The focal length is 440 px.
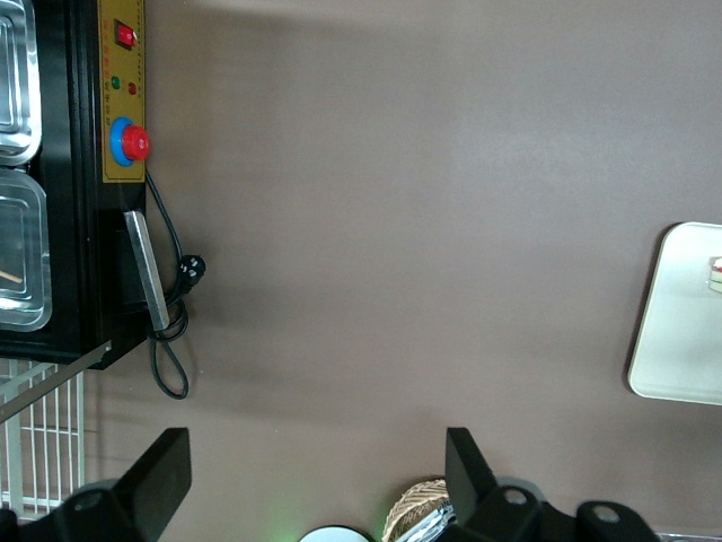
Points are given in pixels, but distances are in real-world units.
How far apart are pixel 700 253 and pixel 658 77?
9.29 inches

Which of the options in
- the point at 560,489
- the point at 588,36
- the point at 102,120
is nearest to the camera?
the point at 102,120

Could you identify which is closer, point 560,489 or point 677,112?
point 677,112

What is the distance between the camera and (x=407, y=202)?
0.58 meters

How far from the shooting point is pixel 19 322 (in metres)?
0.47

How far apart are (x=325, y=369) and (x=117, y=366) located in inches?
12.33

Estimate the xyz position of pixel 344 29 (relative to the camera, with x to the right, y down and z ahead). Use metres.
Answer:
(-0.024, -0.306, 0.540)

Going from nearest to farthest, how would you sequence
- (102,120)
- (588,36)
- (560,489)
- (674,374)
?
(102,120) < (588,36) < (674,374) < (560,489)

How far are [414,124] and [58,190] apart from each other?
40.9 cm

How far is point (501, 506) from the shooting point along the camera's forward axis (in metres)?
0.09

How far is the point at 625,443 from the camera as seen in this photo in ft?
2.14

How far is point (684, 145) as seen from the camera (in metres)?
0.56

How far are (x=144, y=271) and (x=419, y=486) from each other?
19.42 inches

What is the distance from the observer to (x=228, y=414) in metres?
0.66

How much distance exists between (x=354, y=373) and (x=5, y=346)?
0.41m

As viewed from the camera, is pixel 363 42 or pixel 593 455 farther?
pixel 593 455

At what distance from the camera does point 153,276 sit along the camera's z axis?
51.9cm

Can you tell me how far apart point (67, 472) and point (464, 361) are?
0.65 metres

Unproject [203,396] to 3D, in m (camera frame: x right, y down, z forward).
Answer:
(-0.243, 0.181, 0.659)

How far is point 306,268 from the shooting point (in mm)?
608

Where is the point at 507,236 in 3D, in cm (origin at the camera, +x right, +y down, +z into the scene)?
(19.3, -5.4, 58.9)

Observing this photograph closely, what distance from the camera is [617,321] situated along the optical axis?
2.010ft

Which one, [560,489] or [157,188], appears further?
[560,489]
